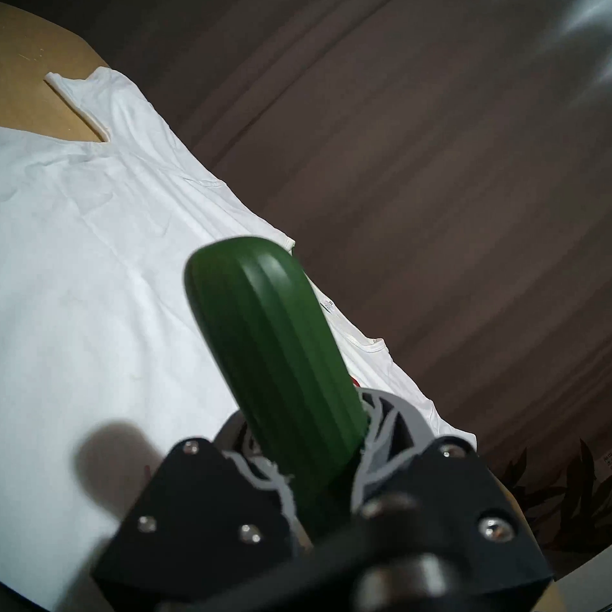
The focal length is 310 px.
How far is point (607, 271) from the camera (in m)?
1.001
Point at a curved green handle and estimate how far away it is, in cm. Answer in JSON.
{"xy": [262, 323], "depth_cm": 7.5}
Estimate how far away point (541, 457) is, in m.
1.223
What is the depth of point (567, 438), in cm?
119.3
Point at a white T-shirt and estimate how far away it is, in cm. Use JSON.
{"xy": [62, 334], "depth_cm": 10.8}
